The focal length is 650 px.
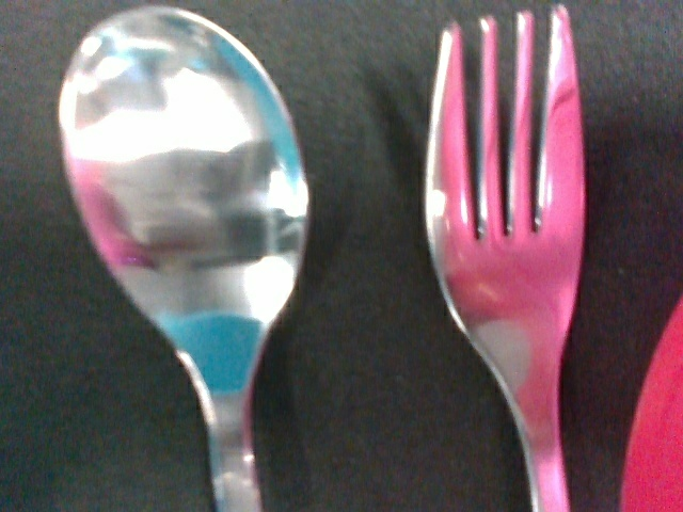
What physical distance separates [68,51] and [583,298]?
0.356 feet

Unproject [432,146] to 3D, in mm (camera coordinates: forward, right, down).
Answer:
(120, 17, -21)

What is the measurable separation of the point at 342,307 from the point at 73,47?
0.071m

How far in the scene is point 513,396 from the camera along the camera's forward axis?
12.1 cm

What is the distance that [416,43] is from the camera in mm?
123

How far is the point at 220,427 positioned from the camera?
0.121 m

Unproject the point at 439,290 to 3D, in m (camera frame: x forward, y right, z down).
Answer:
(0.124, 0.018, 0.006)

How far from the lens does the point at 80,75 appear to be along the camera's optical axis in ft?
0.349

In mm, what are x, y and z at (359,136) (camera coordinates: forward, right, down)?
(124, 3, -23)

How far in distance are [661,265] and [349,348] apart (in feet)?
0.199

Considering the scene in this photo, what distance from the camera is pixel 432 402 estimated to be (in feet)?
0.410

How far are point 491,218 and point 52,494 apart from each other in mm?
99

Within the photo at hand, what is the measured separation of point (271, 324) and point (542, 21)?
0.077 meters

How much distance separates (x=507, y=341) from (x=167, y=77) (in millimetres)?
76

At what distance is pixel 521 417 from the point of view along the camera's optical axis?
0.121 m

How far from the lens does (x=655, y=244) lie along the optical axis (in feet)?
0.405

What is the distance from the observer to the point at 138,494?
12.6 centimetres

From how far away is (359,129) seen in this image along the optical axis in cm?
12.4
